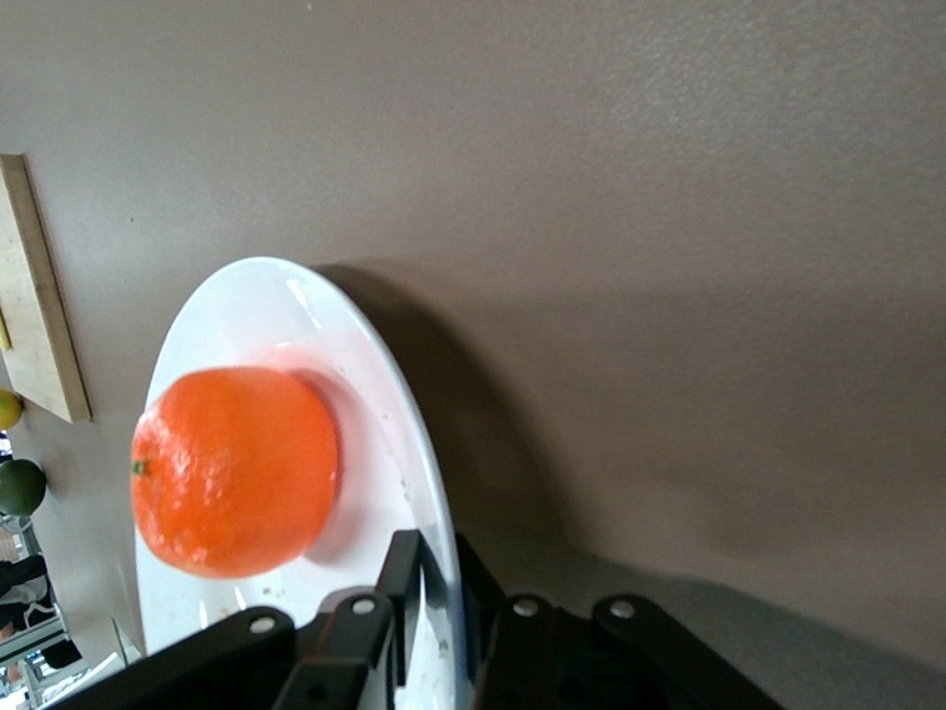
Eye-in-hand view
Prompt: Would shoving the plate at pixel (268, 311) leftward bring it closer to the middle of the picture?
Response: no

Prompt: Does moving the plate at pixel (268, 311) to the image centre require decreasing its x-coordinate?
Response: no

